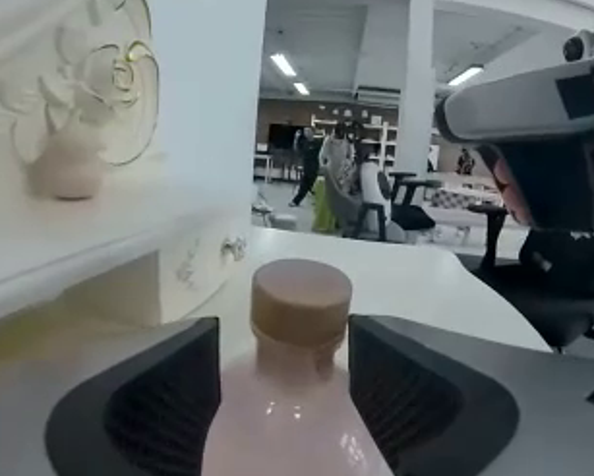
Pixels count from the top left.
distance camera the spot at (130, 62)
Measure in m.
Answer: Looks like 0.230 m.
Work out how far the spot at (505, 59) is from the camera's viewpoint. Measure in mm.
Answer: It's about 2820 mm away.
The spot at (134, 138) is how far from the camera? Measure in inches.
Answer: It's 10.6 in away.
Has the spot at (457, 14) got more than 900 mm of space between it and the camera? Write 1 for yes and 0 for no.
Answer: 1
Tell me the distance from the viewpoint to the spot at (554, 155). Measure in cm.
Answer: I'd say 12.6 cm.
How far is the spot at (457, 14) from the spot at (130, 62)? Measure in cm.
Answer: 327.3 cm or so.
